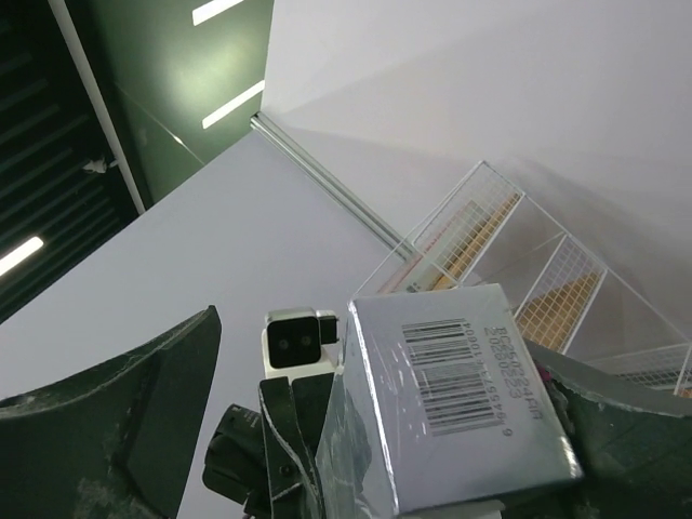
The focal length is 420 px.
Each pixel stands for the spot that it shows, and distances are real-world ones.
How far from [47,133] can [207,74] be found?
110.7 cm

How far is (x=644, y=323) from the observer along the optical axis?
687 millimetres

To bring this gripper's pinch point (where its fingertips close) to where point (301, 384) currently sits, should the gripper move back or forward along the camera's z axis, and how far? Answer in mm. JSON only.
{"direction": "forward", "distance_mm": 161}

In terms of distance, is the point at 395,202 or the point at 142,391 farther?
the point at 395,202

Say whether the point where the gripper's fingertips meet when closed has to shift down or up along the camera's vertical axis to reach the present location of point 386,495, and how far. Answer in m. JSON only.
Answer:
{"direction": "down", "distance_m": 0.020}

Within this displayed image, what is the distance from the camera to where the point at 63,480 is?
0.214ft

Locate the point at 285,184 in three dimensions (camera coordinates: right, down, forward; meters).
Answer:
(-0.136, -0.177, 0.986)

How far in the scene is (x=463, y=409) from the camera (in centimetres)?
8.1

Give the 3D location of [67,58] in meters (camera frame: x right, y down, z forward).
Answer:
(-1.224, -0.892, 1.849)

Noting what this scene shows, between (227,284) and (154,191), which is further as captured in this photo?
(154,191)

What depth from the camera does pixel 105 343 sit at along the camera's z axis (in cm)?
78.5

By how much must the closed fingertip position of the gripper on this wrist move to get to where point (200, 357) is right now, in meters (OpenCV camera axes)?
(-0.042, 0.009, -0.021)

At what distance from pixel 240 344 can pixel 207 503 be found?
279 mm

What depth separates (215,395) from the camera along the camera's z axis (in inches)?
31.44

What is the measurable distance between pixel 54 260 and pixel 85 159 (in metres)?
0.787

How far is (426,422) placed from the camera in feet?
0.260

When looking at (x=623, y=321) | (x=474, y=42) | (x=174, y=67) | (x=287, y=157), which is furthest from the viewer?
(x=174, y=67)

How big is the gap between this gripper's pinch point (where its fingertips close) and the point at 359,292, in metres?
0.787

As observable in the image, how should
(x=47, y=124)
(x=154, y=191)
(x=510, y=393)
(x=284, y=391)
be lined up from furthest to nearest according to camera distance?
1. (x=154, y=191)
2. (x=47, y=124)
3. (x=284, y=391)
4. (x=510, y=393)

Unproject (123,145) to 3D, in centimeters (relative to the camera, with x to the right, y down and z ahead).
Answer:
(-120.5, -63.0, 229.3)

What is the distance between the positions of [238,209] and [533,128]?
2.018 feet

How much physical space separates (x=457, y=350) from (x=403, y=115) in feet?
2.286

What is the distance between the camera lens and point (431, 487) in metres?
0.071

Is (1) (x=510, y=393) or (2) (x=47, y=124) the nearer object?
(1) (x=510, y=393)

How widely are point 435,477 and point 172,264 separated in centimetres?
87.2

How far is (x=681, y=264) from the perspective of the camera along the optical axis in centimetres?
57.2

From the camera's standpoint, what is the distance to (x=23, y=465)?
5.7 centimetres
